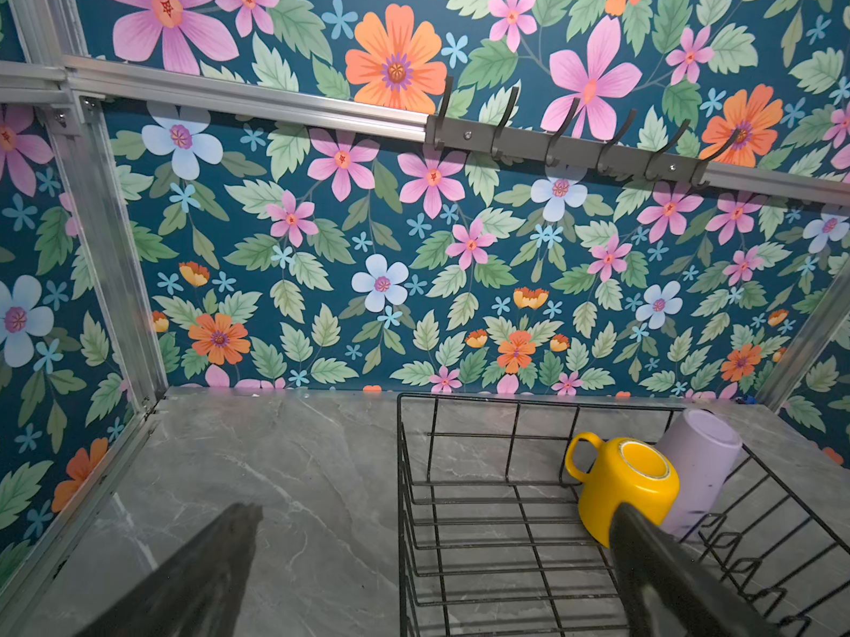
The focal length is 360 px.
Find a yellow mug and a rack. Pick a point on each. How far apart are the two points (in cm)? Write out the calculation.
Yellow mug: at (631, 474), depth ≈ 37.8 cm
Rack: at (505, 568), depth ≈ 40.3 cm
Offset in the image plane ≈ 16.7 cm
Depth offset = 40.3 - 37.8 = 2.5 cm
Distance = √(offset in the image plane² + depth offset²) = √(16.7² + 2.5²) = 16.9 cm
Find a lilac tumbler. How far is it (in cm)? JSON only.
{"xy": [699, 443], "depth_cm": 40.0}
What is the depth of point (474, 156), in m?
0.49
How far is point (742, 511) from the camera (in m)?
0.52
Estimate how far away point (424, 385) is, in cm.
65.8
